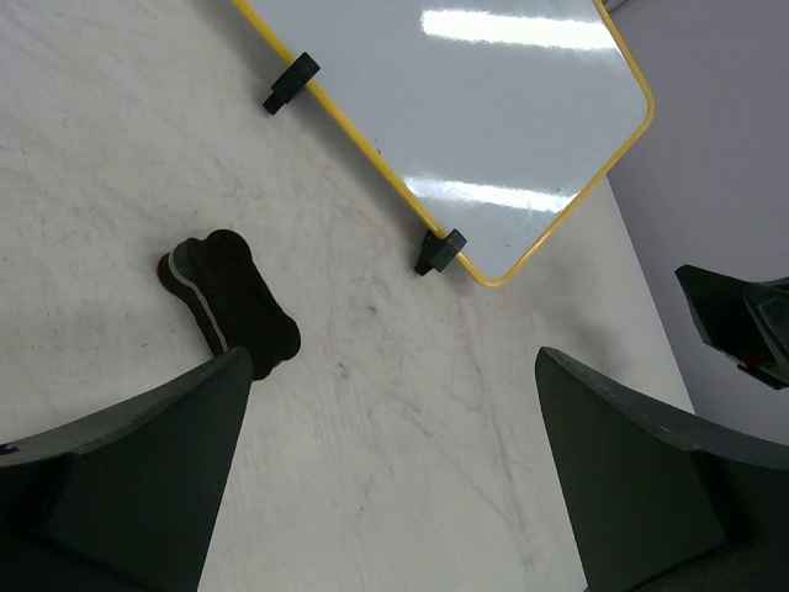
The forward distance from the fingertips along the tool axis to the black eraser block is 2 in.
